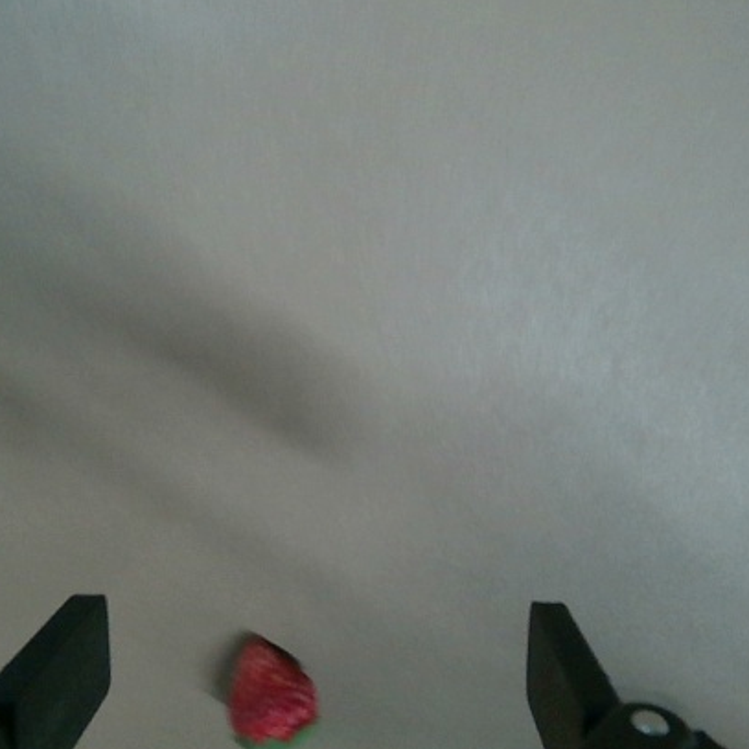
How big is the sideways gap from the hand to the red strawberry, and which way in centimeters?
Answer:
2.0 centimeters left, more or less.
To point directly at the red strawberry, which way does the arm need to shift in the wrist camera view, upward or downward?
Answer:
Go down.
